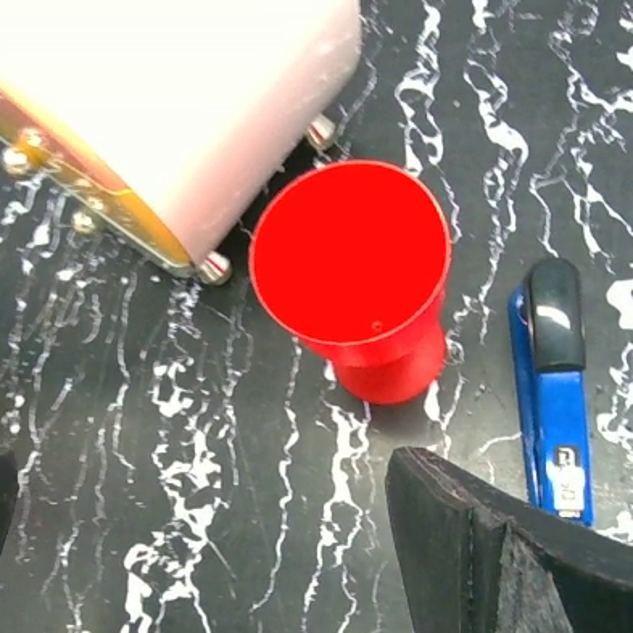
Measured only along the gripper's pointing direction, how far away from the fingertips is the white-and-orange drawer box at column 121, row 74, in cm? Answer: About 19.6 centimetres.
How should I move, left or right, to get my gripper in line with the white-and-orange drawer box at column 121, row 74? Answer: The answer is left.
